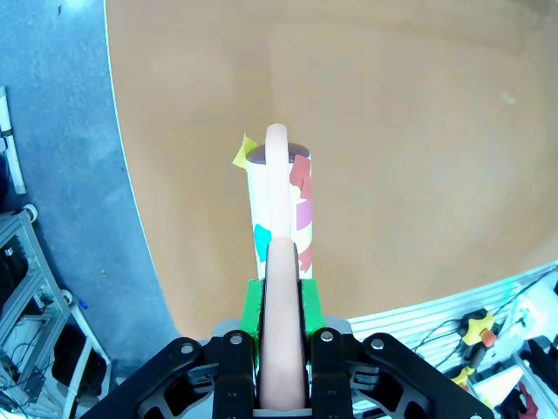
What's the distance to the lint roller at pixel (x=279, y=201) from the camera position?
approx. 15 centimeters
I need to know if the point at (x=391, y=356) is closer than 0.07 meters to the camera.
no
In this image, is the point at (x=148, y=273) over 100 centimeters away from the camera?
yes
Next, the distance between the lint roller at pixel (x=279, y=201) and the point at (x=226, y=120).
approx. 25 centimeters
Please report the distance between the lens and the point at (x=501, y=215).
approx. 48 centimeters
